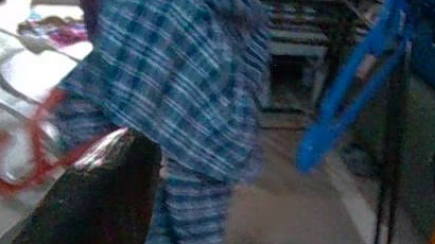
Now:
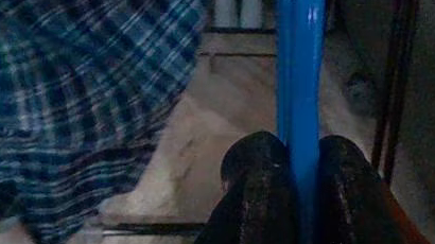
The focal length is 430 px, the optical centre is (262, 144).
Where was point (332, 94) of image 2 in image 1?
[334, 160]
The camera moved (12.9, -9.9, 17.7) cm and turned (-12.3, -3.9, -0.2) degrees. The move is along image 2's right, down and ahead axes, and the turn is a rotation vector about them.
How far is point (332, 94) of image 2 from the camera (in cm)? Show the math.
In image 1: (334, 160)
Lens distortion: small
With the camera's turn undone = (334, 160) rotated by (12.3, 3.9, 0.2) degrees = (366, 67)
Shift in x = 366 - 332 = 34 px
Pixels from centre = 366 - 262 = 104 px
Depth = (focal length * move right - pixels from centre * move ahead) / shift = (430 * 12.9 - 104 * 17.7) / 34 = (5547 - 1840.8) / 34 = 3706.2 / 34 = 109.0 cm
